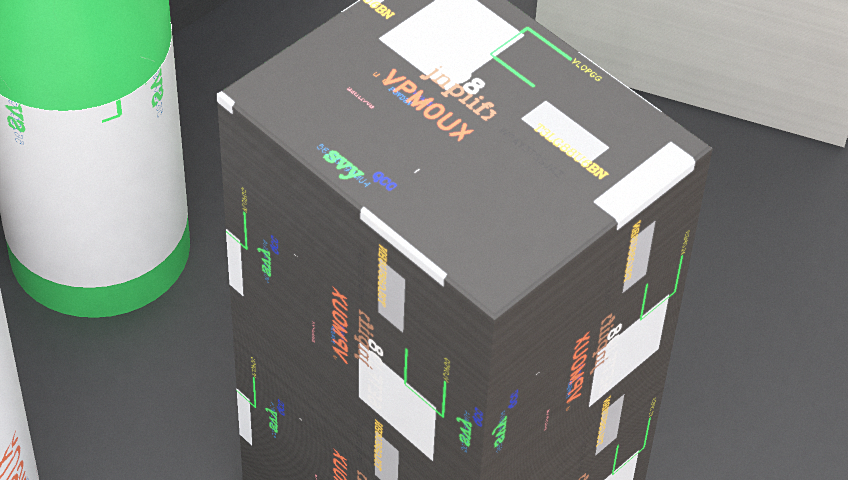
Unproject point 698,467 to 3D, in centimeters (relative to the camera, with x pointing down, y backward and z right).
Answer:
(6.6, -61.9, 8.0)

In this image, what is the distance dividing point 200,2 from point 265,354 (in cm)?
22.0

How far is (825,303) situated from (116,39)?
9.35 inches

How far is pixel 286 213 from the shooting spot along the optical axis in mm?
480

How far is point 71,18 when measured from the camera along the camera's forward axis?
557 millimetres

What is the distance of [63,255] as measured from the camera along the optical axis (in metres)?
0.62

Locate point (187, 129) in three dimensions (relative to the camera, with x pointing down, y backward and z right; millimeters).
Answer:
(-36, -696, -77)

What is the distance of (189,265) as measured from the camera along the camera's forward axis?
660 millimetres

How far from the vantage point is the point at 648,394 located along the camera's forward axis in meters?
0.53

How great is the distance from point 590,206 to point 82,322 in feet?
0.78

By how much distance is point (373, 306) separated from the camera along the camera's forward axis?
1.554 ft

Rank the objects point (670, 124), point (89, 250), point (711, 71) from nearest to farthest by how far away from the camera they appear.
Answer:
1. point (670, 124)
2. point (89, 250)
3. point (711, 71)

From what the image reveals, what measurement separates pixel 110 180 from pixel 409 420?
0.15m

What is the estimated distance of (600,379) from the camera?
1.644 ft

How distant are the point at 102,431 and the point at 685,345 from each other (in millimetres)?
177

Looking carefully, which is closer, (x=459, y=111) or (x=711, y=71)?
(x=459, y=111)

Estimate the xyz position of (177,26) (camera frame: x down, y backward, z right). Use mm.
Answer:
(-72, -721, -84)

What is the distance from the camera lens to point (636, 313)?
0.49 metres

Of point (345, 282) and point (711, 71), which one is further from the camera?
point (711, 71)

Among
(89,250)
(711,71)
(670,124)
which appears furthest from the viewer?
(711,71)

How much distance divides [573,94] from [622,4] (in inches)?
8.50

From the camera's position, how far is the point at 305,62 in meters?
0.48
